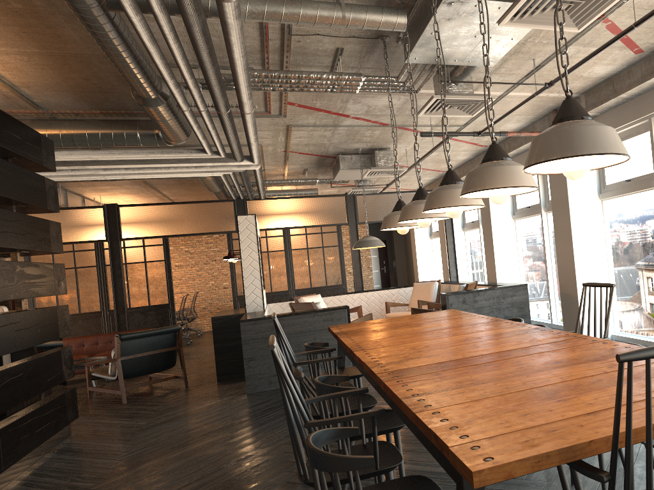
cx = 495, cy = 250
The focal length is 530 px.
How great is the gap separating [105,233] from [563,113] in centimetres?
983

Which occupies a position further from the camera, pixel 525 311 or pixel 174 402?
pixel 525 311

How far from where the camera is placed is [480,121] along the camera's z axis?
23.9 feet

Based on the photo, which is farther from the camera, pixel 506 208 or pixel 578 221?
pixel 506 208

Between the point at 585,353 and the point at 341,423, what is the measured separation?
1.36 m

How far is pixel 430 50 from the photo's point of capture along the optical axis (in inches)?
158

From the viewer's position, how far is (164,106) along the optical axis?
4435mm

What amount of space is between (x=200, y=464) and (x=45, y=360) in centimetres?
185

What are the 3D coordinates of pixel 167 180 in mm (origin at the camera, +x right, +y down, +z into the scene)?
(-5678, -1215, 9195)

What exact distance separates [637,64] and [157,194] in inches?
380

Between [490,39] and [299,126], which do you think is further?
[299,126]

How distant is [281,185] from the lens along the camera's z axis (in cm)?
957

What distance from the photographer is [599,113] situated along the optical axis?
6.55m

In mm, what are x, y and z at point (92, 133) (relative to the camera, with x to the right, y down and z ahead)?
(-3983, -1154, 5251)

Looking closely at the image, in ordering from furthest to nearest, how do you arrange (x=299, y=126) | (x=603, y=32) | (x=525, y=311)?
(x=525, y=311) > (x=299, y=126) > (x=603, y=32)

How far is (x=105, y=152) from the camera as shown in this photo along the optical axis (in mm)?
5650

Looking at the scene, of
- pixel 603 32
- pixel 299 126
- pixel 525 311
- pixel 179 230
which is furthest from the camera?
pixel 179 230

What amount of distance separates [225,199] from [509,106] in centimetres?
633

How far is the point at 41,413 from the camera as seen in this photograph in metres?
4.23

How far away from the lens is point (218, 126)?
6260mm

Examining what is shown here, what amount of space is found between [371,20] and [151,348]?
17.0ft

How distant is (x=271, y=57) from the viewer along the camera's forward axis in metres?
4.45

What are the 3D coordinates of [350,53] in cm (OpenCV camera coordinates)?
(-124, -168, 452)
